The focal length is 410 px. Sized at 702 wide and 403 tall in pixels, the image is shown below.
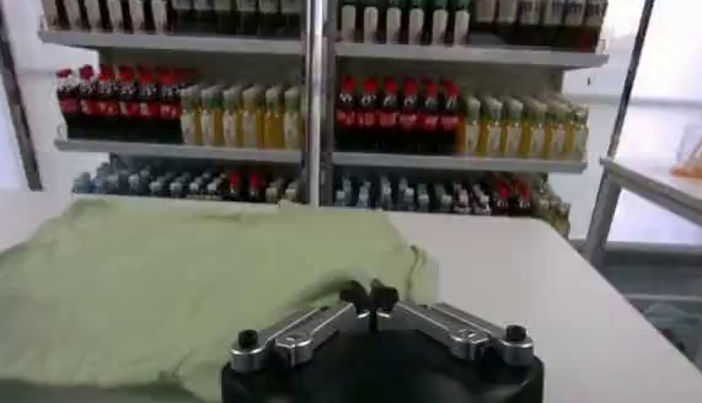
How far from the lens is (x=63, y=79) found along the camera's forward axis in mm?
1419

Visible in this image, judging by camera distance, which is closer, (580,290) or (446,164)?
(580,290)

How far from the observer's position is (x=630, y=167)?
1140 millimetres

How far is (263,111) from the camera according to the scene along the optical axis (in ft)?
4.693

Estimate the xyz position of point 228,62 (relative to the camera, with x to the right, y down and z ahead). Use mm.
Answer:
(-485, -549, 1623)

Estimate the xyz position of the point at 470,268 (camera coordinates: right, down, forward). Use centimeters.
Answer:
(16.3, 9.2, 55.1)

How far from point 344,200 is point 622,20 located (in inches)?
55.95

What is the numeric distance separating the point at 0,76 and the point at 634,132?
3.127 meters

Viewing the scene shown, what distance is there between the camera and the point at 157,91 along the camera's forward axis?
140.9 cm

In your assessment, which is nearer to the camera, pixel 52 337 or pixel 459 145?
pixel 52 337

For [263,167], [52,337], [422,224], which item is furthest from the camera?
[263,167]

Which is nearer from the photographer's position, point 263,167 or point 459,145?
point 459,145

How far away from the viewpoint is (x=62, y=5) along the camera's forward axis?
135.9 cm

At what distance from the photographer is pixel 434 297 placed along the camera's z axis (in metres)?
0.479

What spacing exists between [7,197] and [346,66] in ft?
3.745

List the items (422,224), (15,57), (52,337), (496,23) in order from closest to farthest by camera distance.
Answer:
(52,337)
(422,224)
(496,23)
(15,57)

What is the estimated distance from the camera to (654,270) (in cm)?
215.4

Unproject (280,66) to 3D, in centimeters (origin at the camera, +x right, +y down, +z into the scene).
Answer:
(-27.6, -52.8, 161.9)

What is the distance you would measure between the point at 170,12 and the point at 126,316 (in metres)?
1.249

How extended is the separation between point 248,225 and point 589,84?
1.704 m

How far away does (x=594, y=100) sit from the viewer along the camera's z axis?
71.11 inches

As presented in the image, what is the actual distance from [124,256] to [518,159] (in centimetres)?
124.5

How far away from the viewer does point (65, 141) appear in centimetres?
143.3
